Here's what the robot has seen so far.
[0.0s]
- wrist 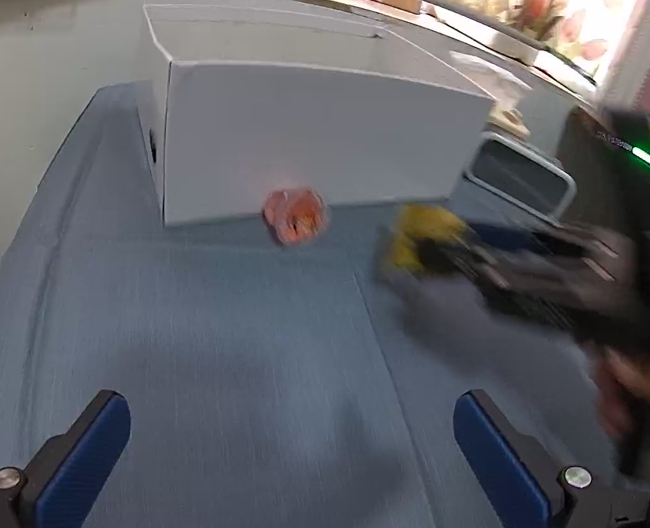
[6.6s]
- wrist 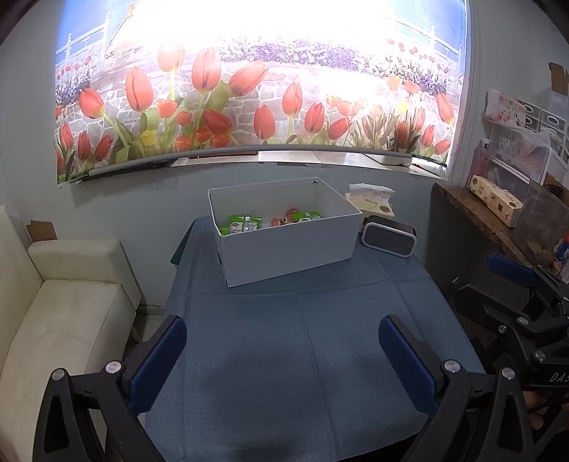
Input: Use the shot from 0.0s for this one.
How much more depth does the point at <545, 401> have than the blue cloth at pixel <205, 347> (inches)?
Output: Approximately 1.5 inches
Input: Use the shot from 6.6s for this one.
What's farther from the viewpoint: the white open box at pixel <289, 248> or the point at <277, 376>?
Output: The white open box at pixel <289, 248>
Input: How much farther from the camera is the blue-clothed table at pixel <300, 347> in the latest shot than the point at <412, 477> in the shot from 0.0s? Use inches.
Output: 5.9 inches
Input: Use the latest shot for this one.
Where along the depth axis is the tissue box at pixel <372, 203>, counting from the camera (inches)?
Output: Approximately 23.2 inches
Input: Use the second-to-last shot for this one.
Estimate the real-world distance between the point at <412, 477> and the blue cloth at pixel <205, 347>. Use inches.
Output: Approximately 5.2 inches
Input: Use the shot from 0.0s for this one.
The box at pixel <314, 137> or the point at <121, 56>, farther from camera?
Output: The point at <121, 56>
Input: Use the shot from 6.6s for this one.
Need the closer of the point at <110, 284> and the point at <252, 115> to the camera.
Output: The point at <252, 115>
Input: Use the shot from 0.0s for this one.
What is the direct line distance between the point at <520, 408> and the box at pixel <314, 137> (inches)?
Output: Approximately 9.2 inches
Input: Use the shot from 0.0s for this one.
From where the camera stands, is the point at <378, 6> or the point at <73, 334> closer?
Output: The point at <73, 334>
